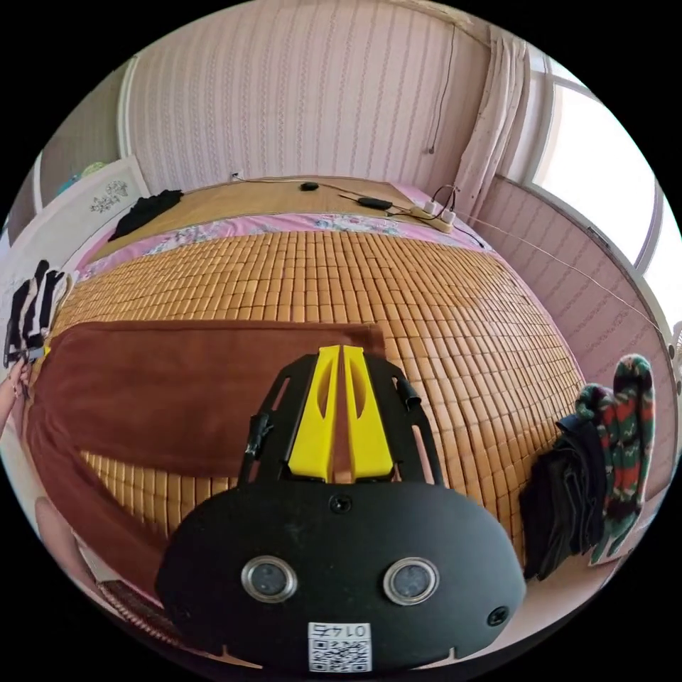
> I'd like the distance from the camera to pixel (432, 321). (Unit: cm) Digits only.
37.6
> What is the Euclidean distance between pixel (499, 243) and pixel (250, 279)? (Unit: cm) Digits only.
177.2
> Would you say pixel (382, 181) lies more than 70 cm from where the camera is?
yep
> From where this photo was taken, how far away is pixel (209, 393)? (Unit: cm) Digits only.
24.5
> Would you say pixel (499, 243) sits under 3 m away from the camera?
yep
